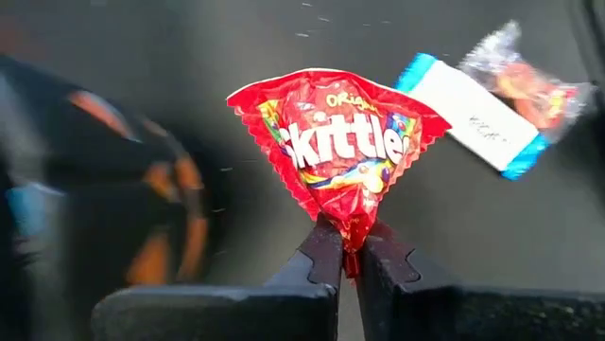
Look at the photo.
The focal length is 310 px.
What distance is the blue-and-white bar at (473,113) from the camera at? 18.3 cm
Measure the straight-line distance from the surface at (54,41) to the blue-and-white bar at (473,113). 28.6 cm
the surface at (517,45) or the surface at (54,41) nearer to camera the surface at (517,45)
